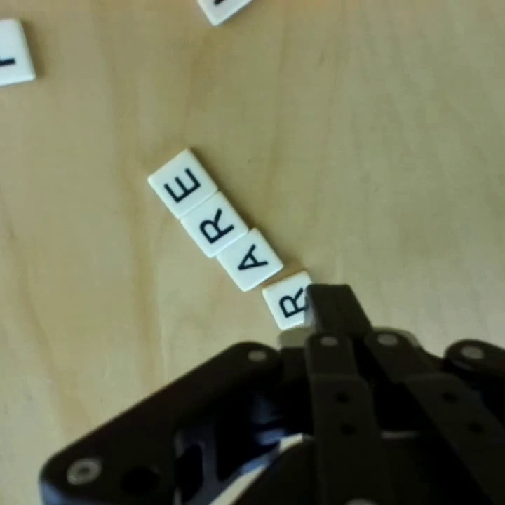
Camera-to-tile near (184, 186) range? Tell me briefly. Estimated at 18.0 cm.
How wide must the gripper open to fit around the tile near (184, 186)? Tell me briefly. That'd be about 1.8 cm.
